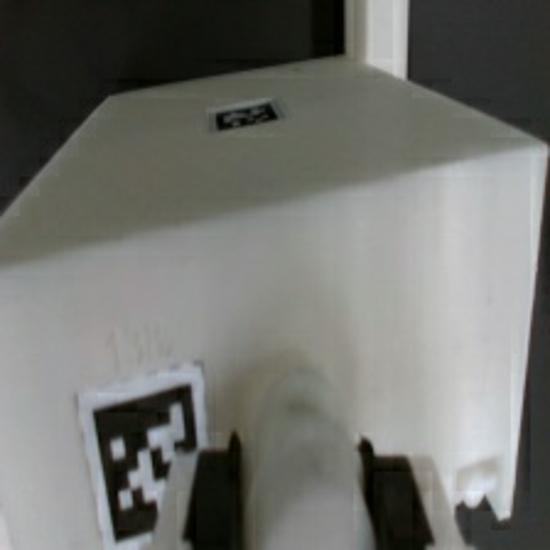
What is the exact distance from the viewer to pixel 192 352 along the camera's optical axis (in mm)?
80

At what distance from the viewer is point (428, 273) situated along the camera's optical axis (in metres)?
0.087

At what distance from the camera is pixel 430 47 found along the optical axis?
0.707 ft

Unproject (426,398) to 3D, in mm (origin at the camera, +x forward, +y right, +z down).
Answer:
(93, 35, 17)

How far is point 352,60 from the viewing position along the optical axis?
190 mm

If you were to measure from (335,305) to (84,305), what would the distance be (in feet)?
0.165

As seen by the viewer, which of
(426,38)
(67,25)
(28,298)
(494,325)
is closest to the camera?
(28,298)

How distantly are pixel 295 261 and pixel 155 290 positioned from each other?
1.11 inches

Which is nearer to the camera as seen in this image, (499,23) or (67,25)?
(67,25)

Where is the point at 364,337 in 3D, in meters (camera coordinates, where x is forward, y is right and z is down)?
(0.087, 0.019, 0.008)

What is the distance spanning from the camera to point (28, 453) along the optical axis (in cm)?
7.8

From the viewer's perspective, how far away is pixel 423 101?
4.33 inches

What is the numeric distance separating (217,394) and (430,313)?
0.161 ft

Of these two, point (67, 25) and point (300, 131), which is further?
point (67, 25)

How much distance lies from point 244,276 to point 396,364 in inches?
1.49

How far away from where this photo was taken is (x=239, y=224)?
77 mm

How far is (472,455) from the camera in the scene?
9.9 centimetres

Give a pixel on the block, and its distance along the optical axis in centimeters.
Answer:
(271,246), 7.9 centimeters
